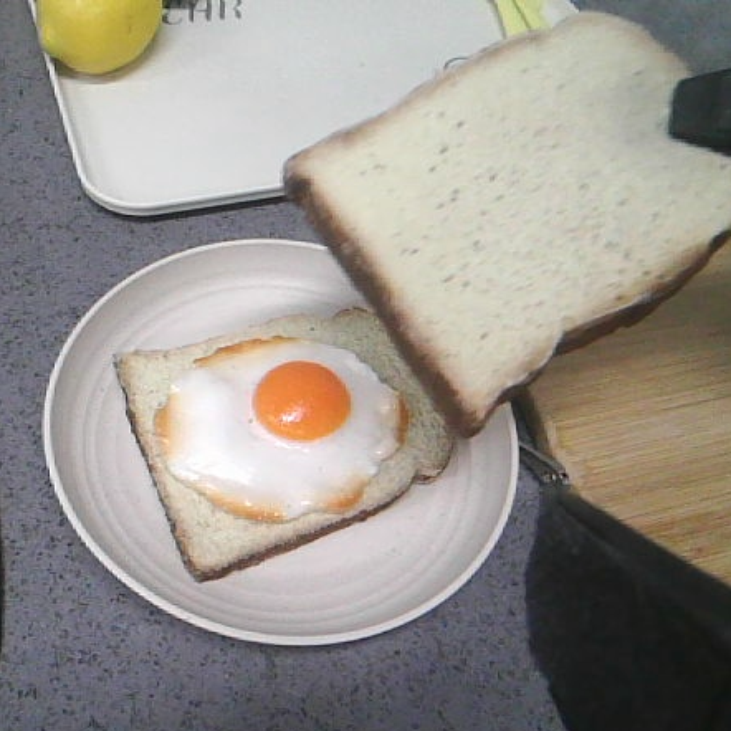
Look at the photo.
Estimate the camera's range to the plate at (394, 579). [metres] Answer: ~0.320 m
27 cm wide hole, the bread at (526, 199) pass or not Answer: Yes
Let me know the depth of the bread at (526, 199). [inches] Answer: ~10.5 in
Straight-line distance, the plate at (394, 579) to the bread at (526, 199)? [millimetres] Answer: ~153 mm
